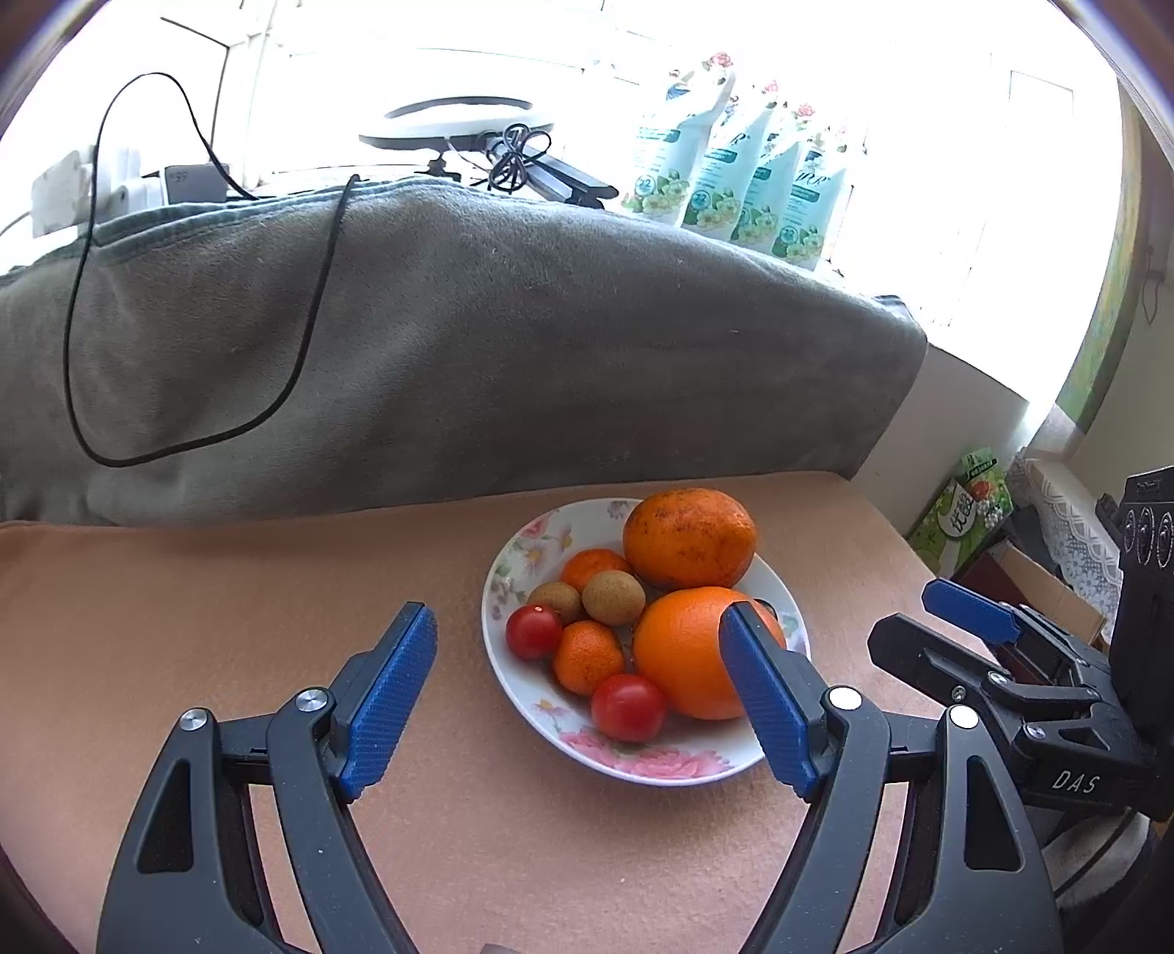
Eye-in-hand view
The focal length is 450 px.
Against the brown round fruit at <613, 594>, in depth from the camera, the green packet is farther.
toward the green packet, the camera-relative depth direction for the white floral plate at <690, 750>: farther
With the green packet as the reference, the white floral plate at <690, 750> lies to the left in the picture.
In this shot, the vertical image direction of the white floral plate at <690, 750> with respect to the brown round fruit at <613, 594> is down.
